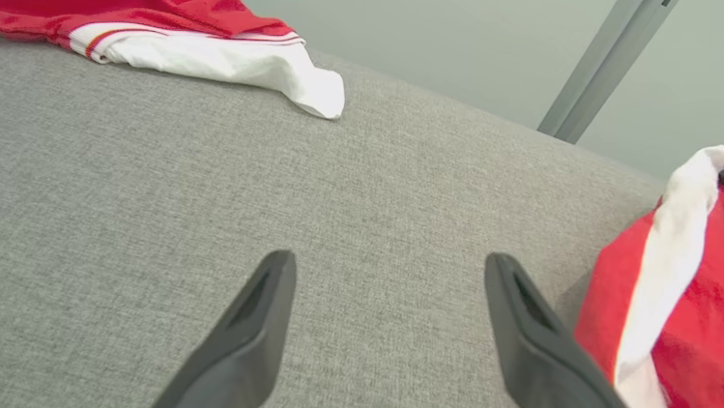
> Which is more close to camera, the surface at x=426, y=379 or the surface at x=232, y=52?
surface at x=426, y=379
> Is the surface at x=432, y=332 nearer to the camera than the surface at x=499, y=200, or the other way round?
surface at x=432, y=332
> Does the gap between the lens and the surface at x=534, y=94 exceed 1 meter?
no
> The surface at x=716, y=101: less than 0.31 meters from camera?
no
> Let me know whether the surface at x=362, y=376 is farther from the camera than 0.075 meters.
yes
